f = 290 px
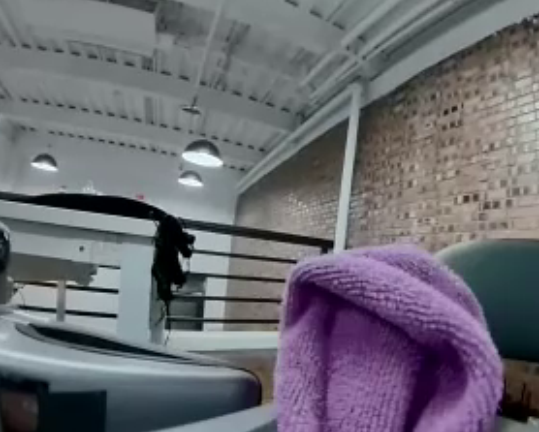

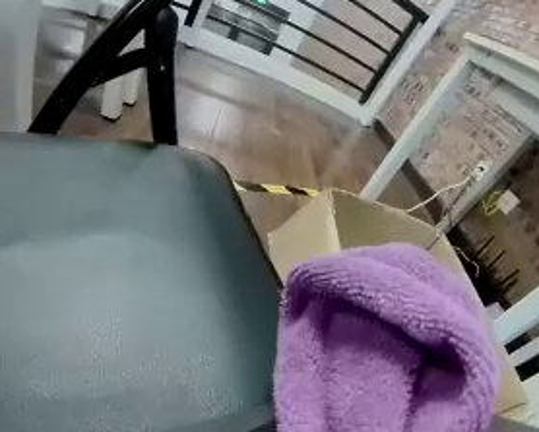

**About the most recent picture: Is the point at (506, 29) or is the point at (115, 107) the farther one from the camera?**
The point at (506, 29) is farther.

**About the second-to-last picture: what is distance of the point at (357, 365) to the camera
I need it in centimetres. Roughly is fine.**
Roughly 6 cm from the viewpoint.

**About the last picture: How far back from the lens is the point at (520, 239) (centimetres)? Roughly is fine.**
89 cm from the camera.

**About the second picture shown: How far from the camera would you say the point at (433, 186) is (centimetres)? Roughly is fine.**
Roughly 149 cm from the viewpoint.

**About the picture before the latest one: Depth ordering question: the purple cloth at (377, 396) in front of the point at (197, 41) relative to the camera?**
Yes.

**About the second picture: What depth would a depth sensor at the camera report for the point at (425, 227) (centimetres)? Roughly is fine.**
Looks like 57 cm.

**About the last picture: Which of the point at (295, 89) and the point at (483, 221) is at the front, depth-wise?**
Should be the point at (483, 221).

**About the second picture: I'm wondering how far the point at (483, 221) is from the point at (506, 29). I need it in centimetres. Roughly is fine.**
Around 119 cm.

